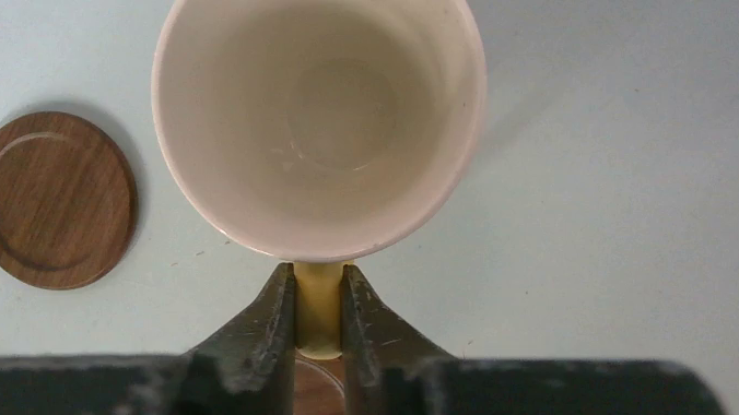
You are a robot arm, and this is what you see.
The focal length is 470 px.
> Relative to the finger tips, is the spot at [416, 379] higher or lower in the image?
lower
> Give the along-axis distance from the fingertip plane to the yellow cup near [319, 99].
approximately 2.0 in
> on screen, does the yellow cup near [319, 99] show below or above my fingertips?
above
